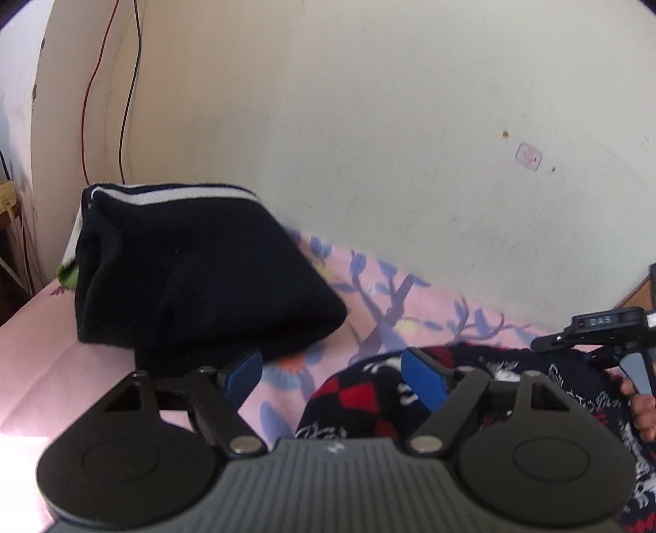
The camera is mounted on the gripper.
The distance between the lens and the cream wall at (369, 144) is twelve inches.
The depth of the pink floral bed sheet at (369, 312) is twelve inches.
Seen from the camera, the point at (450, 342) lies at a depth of eleven inches.
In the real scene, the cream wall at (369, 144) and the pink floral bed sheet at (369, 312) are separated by seven inches, point to point.
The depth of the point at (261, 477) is two inches.
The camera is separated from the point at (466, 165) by twelve inches.
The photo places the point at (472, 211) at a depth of thirteen inches.
